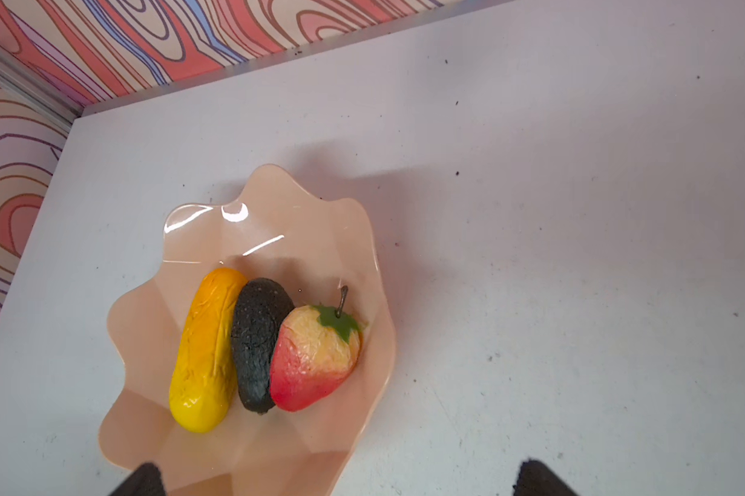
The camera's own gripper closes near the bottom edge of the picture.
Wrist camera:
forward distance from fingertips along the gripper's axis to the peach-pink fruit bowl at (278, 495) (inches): 4.2
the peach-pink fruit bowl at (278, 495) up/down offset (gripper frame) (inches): down: 6.3
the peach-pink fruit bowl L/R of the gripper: left
